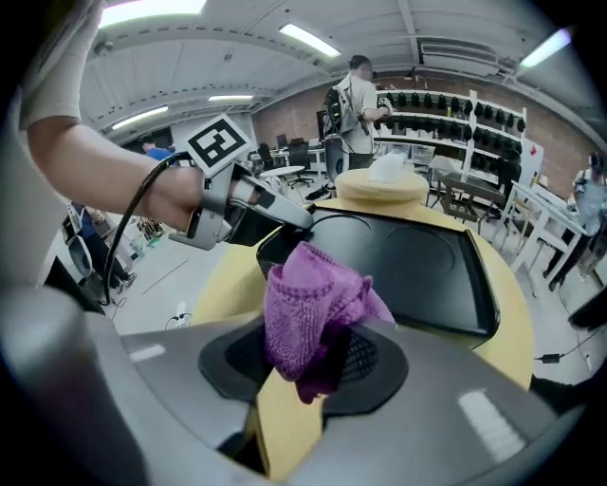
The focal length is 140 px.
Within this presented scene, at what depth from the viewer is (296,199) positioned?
257.8 centimetres

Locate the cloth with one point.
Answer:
(308, 308)

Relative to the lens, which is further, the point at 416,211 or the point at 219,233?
the point at 416,211

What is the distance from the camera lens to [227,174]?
13.6cm

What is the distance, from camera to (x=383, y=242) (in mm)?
162

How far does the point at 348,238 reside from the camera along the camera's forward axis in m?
0.181

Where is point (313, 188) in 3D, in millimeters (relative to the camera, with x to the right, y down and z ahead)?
(166, -1110, 3018)

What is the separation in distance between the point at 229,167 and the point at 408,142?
319.6 centimetres

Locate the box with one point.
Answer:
(417, 261)

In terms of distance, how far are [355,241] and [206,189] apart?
0.185 meters

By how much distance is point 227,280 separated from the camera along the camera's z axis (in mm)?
239

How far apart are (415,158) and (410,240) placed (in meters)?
3.040

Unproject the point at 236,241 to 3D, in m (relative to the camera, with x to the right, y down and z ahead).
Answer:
(-0.099, 0.003, 0.193)

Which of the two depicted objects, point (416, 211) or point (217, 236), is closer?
point (217, 236)

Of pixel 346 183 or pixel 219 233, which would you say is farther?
pixel 346 183

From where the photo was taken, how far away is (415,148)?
1.921 metres

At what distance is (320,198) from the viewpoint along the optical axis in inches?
89.07

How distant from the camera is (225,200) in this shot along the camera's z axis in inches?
5.67

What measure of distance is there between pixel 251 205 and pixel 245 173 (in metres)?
0.039
